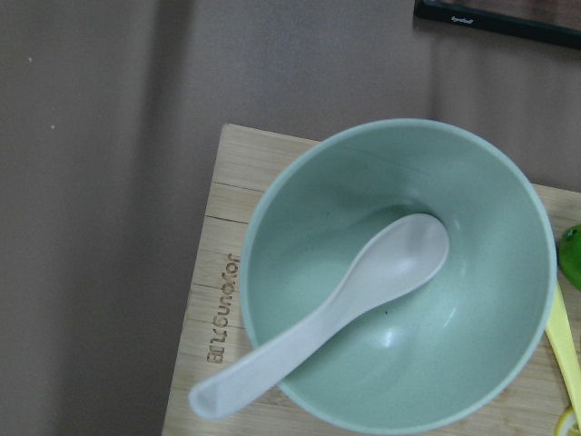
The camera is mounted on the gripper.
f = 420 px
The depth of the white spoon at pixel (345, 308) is 19.3 centimetres.
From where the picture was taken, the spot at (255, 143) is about 27.8 centimetres away.
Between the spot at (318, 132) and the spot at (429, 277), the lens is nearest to the spot at (429, 277).
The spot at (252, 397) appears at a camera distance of 16.4 centimetres.
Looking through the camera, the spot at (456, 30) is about 30.9 centimetres away.
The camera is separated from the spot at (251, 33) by 29.8 centimetres.
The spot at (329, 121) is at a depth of 29.8 centimetres.
